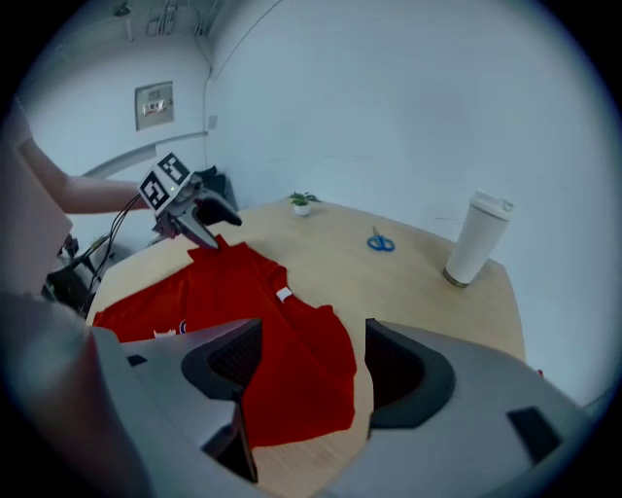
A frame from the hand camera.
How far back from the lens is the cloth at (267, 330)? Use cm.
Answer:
That's 18.3 centimetres.
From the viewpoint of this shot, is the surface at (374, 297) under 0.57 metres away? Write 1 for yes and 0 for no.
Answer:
1
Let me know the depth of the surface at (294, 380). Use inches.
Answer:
Roughly 5.2 inches from the viewpoint.
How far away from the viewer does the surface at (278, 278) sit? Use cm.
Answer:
It's roughly 26.1 centimetres from the lens.
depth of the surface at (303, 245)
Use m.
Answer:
0.378 metres from the camera.
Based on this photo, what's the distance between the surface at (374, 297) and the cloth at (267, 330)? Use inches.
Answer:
Roughly 7.1 inches.
